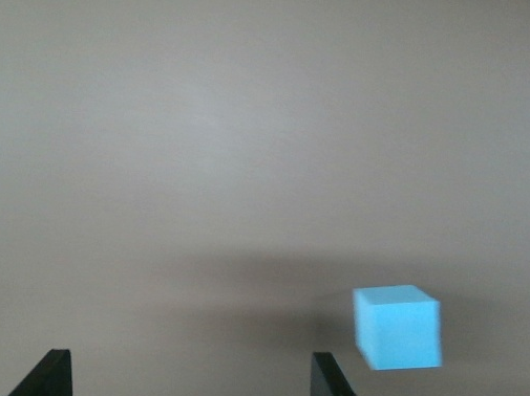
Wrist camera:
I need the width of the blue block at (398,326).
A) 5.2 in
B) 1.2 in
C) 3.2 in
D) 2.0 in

C

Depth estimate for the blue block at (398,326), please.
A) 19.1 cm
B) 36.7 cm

B

